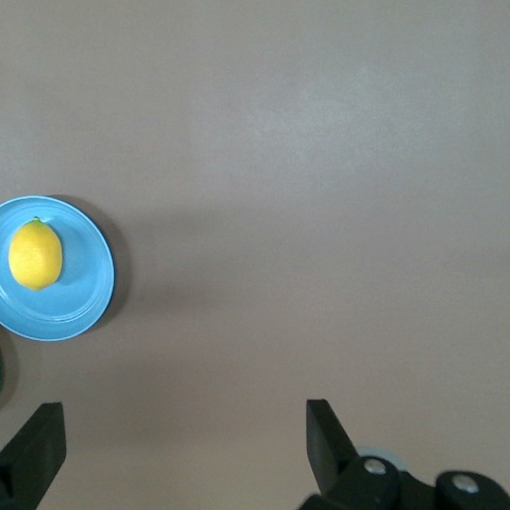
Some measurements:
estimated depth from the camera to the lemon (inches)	19.5
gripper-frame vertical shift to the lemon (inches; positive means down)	-1.0
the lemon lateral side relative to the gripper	left
